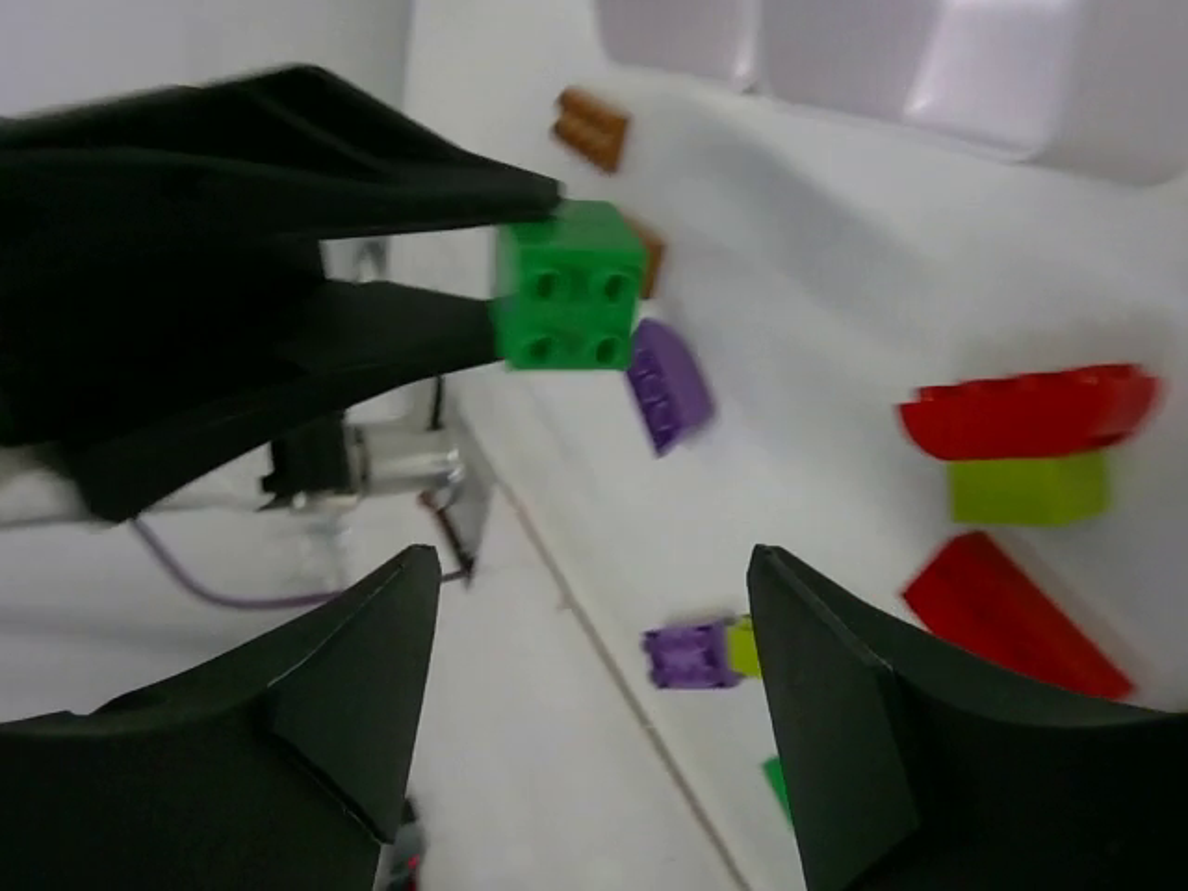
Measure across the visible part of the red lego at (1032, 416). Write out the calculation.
Real size: about 2.3 cm
Endpoints: (1027, 376), (1038, 457)
Size in pixels = sqrt((1038 - 1027)^2 + (457 - 376)^2) = 82 px
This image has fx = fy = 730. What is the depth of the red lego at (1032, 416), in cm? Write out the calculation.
Distance from the camera = focal length * real size / size in pixels = 730 * 2.3 / 82 = 20.5 cm
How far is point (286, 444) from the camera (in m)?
0.54
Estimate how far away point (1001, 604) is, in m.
0.22
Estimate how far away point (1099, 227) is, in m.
0.21
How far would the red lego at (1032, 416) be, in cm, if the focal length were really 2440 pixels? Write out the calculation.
Distance from the camera = focal length * real size / size in pixels = 2440 * 2.3 / 82 = 68.4 cm
